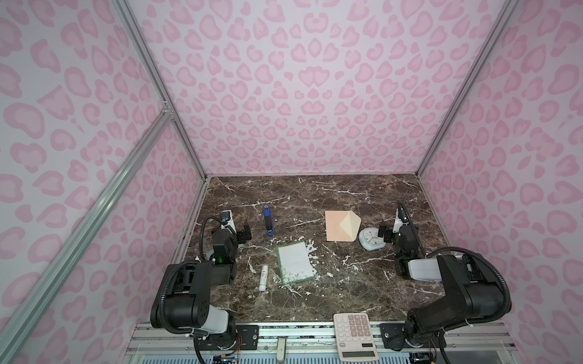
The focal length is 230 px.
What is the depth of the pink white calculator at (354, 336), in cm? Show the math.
Edges: (336, 339), (373, 334)
Physical size: about 12.1 cm
Apparent size = sqrt((373 - 336)^2 + (339 - 334)^2) = 37 px
Depth = focal length * physical size / apparent size = 230 * 12.1 / 37 = 75.2 cm
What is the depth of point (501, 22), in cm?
72.6
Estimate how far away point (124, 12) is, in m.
0.698
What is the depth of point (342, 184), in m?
1.185
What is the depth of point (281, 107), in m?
0.983
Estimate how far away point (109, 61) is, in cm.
67.5
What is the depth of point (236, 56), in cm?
83.4
